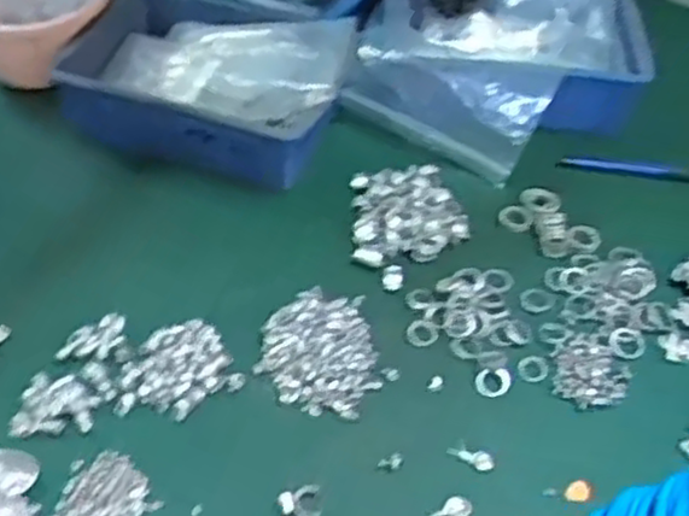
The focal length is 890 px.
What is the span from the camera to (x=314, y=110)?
0.75m

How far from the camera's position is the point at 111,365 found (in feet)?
2.07

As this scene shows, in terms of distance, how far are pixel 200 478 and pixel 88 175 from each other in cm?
30.9

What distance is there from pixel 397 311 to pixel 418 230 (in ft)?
0.28

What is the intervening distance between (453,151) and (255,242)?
210mm

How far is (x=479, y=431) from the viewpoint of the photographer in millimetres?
622

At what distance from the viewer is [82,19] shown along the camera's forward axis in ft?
2.67

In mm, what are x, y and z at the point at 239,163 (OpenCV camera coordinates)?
(-94, -85, 792)

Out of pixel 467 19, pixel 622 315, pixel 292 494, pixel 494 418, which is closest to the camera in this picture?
pixel 292 494

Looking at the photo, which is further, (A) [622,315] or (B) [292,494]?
(A) [622,315]

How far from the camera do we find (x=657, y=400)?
649 millimetres

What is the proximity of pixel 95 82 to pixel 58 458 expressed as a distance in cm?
33.4

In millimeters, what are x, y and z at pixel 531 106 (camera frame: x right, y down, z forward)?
(167, -136, 800)

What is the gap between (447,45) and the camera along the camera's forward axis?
0.95m

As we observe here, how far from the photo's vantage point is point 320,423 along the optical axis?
2.021 feet

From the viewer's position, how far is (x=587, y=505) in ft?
1.93

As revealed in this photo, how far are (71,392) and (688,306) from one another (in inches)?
18.75

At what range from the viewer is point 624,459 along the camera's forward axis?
0.62m

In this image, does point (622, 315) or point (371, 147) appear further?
point (371, 147)

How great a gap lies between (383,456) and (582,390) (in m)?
0.16

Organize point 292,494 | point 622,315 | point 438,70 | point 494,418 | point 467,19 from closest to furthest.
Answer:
1. point 292,494
2. point 494,418
3. point 622,315
4. point 438,70
5. point 467,19

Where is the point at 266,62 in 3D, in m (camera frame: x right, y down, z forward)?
(-0.071, -0.176, 0.796)

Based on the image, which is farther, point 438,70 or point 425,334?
point 438,70
